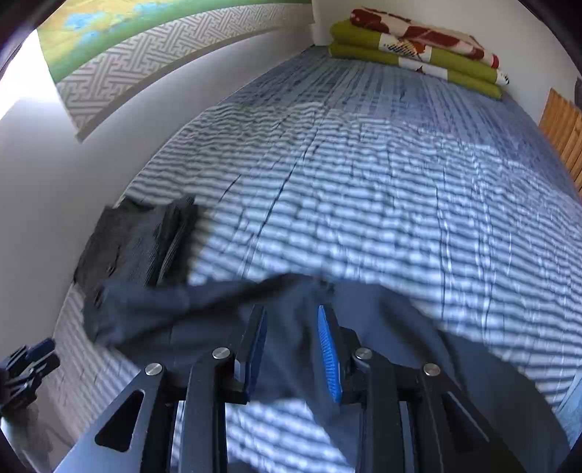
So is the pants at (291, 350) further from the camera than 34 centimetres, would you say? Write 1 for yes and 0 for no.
0
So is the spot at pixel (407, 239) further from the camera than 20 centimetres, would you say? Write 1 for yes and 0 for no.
1
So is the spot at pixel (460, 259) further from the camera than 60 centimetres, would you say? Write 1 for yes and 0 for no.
0
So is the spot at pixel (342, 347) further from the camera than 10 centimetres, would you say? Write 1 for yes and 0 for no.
0
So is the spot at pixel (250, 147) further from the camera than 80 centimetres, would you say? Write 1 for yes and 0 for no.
0
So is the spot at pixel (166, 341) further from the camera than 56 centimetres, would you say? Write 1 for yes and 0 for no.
0
